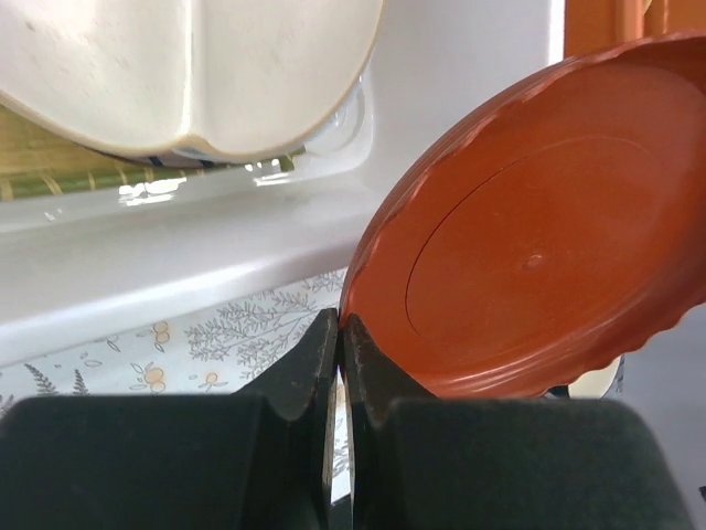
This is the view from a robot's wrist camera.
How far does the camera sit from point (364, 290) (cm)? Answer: Approximately 13.7cm.
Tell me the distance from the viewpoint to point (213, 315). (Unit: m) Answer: Approximately 0.327m.
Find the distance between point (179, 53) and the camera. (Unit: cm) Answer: Approximately 15.9cm.
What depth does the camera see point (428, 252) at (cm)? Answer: Approximately 14.2cm.
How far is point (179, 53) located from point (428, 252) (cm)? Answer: Approximately 11.7cm.
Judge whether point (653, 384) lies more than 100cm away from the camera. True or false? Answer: False.
